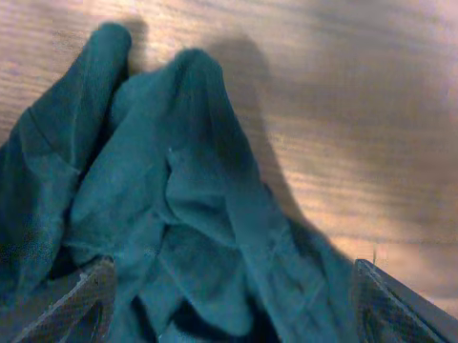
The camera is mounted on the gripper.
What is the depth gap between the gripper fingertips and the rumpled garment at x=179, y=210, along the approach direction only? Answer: 91 mm
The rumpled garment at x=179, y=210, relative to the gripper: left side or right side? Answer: Left
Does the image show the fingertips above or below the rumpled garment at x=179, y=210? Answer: Below
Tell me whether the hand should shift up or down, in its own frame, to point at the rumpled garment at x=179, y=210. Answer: Down
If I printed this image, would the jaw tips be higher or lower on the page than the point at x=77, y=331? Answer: Higher
